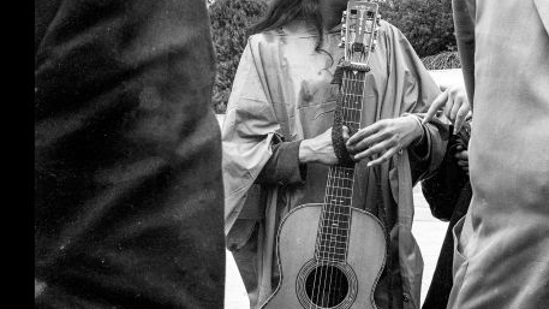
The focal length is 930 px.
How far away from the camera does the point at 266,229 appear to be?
11.1ft

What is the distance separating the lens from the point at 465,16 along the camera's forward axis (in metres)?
2.07

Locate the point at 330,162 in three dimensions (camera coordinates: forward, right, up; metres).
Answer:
(3.12, 0.19, -0.03)

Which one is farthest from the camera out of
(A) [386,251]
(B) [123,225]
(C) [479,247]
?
(A) [386,251]

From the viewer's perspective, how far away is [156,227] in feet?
3.48

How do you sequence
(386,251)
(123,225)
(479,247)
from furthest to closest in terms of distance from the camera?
(386,251), (479,247), (123,225)

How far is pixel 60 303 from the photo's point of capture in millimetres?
1040

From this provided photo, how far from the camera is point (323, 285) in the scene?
3136 mm

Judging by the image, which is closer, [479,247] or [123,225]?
[123,225]

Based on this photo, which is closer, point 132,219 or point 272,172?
point 132,219

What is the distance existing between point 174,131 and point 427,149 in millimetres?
2208

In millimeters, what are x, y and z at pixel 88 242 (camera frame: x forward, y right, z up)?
(1038, -206, -97)

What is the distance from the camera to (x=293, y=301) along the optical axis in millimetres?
3119

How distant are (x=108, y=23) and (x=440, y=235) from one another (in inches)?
330

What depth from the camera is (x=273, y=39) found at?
3.44 meters

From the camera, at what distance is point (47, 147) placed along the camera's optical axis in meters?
1.05

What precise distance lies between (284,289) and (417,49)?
36.7 feet

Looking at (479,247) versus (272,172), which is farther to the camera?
(272,172)

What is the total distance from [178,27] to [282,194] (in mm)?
2279

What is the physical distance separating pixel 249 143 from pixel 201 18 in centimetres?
218

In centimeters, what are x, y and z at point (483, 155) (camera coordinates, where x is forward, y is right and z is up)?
(175, 39, 0)

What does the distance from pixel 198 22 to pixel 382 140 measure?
202 centimetres

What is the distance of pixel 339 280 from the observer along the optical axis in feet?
10.4
